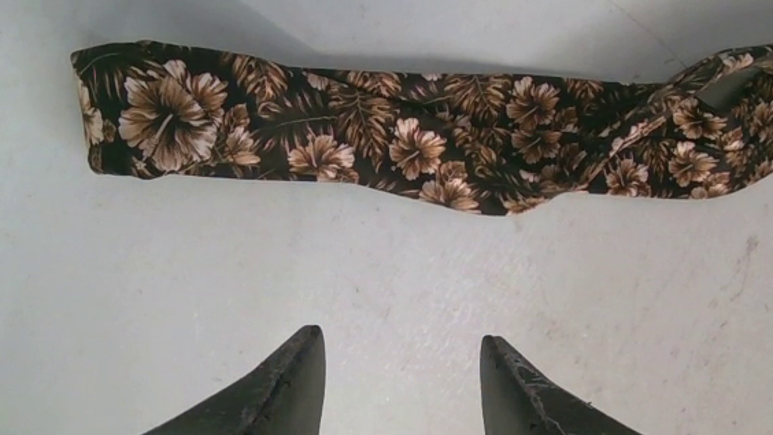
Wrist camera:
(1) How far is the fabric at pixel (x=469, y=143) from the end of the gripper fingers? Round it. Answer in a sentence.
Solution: It measures 11 centimeters.
